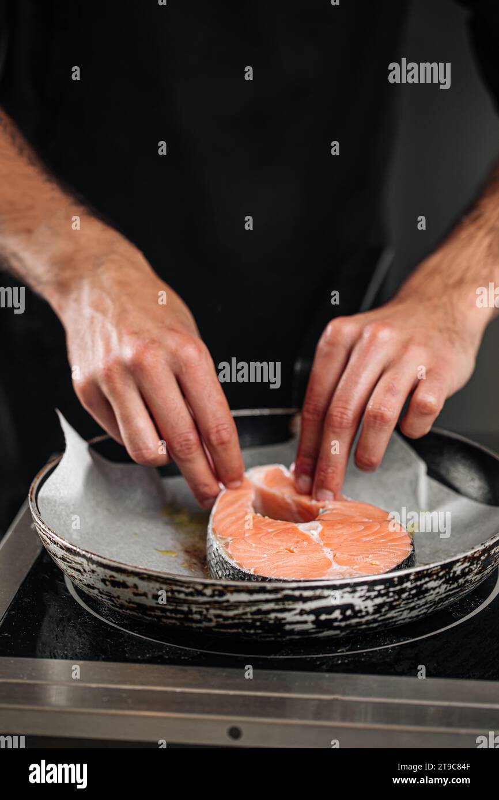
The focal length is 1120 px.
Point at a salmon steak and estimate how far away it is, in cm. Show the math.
Position in the image: (299, 534)
Edges: (208, 523), (413, 547)
Apparent size = √((413 - 208)² + (547 - 523)²) = 206 px
Actual size ≈ 12.0 cm
Distance from the camera = focal length · actual size / apparent size = 1120 · 12.0 / 206 = 65.2 cm
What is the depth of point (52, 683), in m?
0.579
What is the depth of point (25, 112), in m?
0.945
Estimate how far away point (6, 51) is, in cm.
92.8
